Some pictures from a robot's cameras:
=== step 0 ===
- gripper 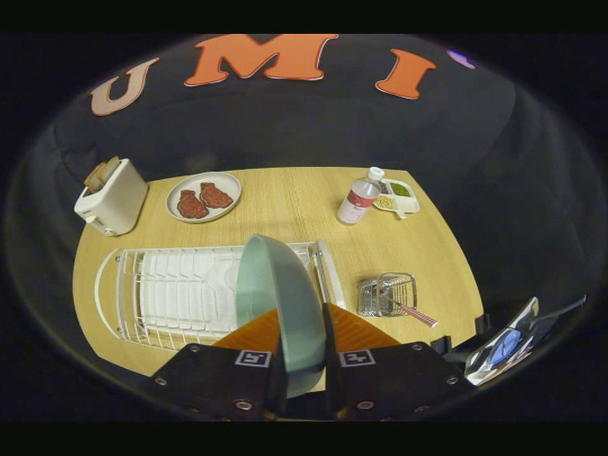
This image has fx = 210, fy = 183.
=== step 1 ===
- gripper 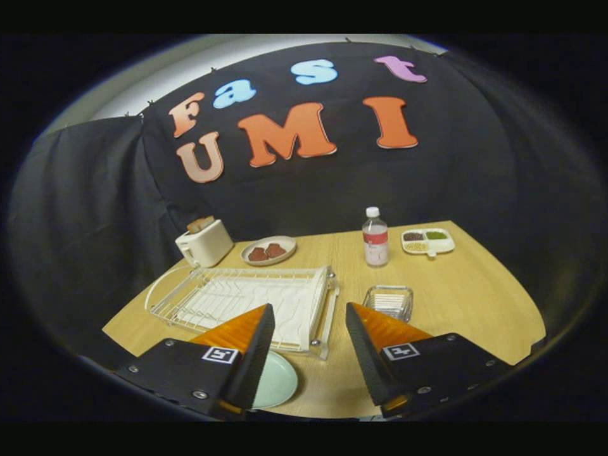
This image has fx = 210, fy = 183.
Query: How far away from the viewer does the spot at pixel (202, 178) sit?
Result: The depth at the spot at pixel (202, 178) is 88.9 centimeters.
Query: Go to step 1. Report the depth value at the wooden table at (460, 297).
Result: The wooden table at (460, 297) has a depth from the camera of 34.0 centimeters.
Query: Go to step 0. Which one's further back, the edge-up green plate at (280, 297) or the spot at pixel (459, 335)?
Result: Of the edge-up green plate at (280, 297) and the spot at pixel (459, 335), the camera is farther from the spot at pixel (459, 335).
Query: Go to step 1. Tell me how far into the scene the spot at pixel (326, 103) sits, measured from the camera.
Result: The depth at the spot at pixel (326, 103) is 62.3 centimeters.
